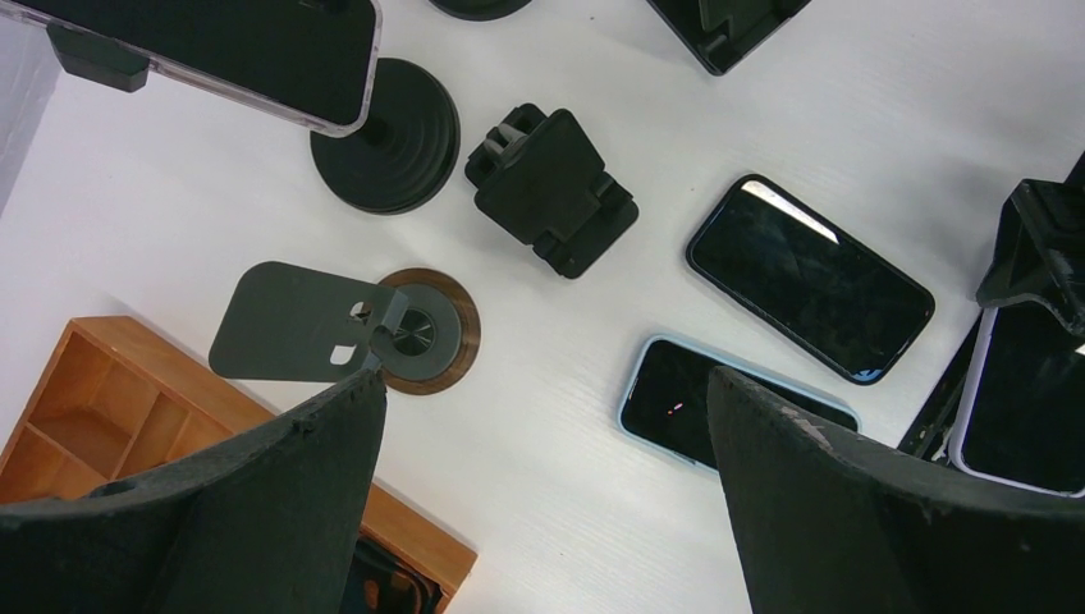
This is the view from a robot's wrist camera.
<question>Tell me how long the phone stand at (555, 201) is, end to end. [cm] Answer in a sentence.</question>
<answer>The longest side of the phone stand at (555, 201) is approximately 10.8 cm.</answer>
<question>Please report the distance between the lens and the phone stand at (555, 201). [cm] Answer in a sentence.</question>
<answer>The distance between the camera and the phone stand at (555, 201) comes out to 32.6 cm.</answer>
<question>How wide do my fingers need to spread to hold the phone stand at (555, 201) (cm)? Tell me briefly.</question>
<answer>Measured across, the phone stand at (555, 201) comes to 6.8 cm.</answer>
